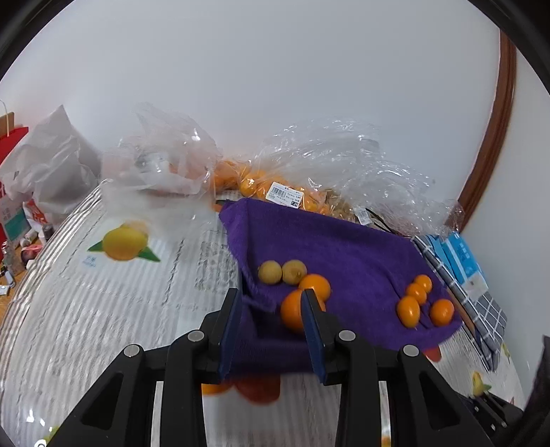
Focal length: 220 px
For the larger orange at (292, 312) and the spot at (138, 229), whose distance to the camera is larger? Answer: the spot at (138, 229)
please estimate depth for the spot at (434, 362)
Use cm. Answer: 18.3 centimetres
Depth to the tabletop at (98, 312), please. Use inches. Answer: 5.1 inches
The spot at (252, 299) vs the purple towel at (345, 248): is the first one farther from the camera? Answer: nope
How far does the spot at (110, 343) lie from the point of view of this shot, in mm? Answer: 115 millimetres
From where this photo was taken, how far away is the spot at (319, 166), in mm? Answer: 413 millimetres
